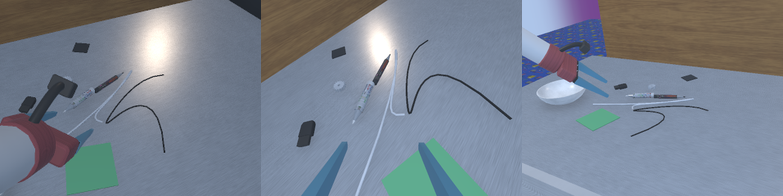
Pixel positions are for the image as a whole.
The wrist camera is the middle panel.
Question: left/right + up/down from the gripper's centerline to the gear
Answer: Roughly 0.11 m left and 0.04 m up.

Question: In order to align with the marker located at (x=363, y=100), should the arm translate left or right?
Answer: Going by the photo, left.

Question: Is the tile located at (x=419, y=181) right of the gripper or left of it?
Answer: Pretty sure it's right.

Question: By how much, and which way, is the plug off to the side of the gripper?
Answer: Looks like 0.15 m left.

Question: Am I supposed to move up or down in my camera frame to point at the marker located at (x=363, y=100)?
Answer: Up from the camera's view.

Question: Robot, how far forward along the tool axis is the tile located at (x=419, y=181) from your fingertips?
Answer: 0.02 m forward.

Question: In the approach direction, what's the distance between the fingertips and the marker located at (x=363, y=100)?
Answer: About 0.12 m, forward only.

